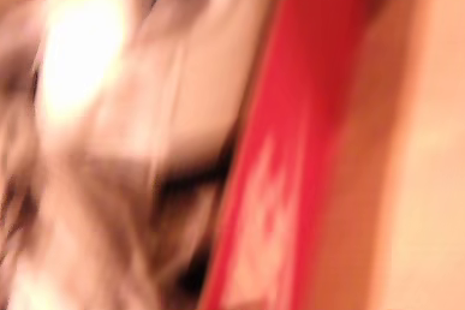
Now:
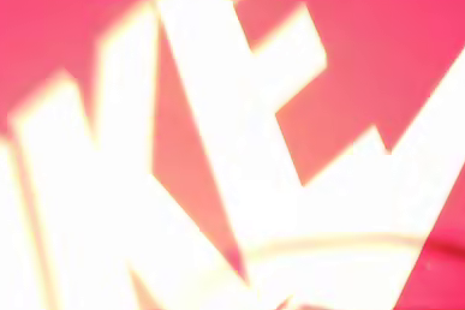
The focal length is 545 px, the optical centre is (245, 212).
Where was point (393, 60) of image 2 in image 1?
out of view
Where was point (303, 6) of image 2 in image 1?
out of view
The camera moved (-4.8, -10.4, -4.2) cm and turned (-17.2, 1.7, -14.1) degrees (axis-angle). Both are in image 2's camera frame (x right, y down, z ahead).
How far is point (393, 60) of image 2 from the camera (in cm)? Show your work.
In image 1: out of view, so can't triangulate
Depth by eye: about 17.1 cm
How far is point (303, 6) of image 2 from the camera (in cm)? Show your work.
In image 1: out of view, so can't triangulate
Depth by eye: about 18.2 cm
